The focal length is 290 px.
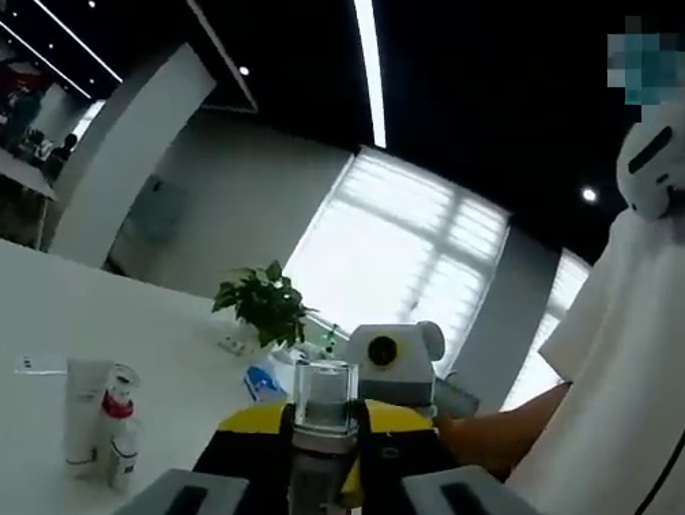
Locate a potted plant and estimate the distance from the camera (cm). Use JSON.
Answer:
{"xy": [267, 304], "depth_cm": 99.9}

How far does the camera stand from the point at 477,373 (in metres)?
2.231

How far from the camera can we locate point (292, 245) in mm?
2638

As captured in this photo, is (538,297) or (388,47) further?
(538,297)

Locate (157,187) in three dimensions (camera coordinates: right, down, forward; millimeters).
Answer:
(-2250, -898, 2933)

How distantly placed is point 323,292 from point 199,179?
1941 mm

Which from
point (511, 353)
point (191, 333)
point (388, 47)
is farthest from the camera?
point (511, 353)

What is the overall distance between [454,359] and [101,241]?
344.3 centimetres

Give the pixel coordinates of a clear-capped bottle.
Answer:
(320, 472)

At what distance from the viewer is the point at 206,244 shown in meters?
2.706

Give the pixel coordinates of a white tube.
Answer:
[86,413]

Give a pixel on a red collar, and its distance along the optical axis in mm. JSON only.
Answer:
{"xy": [117, 405], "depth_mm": 210}

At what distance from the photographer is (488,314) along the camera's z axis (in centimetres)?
236.5

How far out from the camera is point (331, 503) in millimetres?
82

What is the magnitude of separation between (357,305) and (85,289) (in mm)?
2114

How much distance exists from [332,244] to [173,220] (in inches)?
71.16

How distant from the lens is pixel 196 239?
2.730 meters

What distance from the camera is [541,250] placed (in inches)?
96.68

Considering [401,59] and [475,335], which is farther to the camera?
[475,335]

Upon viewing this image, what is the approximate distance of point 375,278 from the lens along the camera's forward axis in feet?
8.314

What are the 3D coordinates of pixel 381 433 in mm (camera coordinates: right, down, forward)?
(13, 55, 77)
